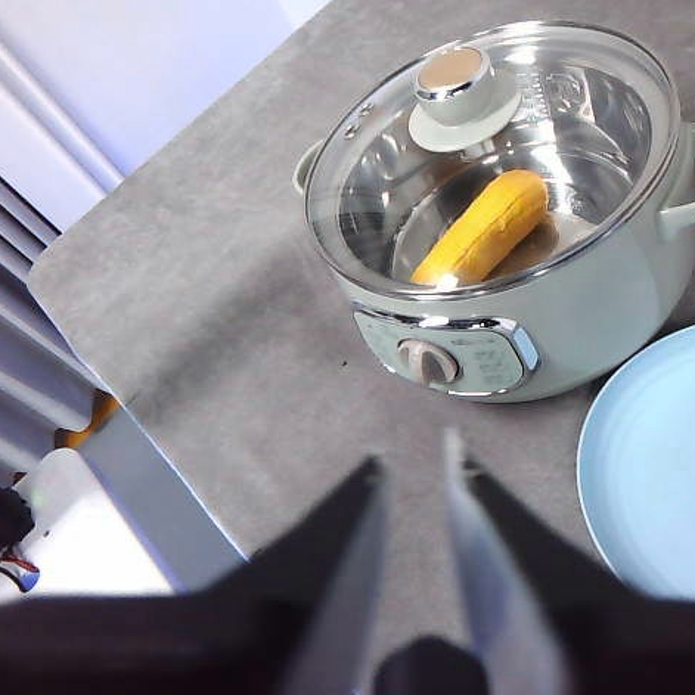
Suppose I mirror this picture across its horizontal axis. Would the corn at (508, 208) then appear on the right or left? right
Which of the knob at (430, 363) or the corn at (508, 208) would a wiper moving upward from the image's bottom border reach sooner? the knob
If the robot must leave behind whichever item appears nearer the bottom of the photo, which of the knob at (430, 363) or the corn at (508, 208) does it take? the corn
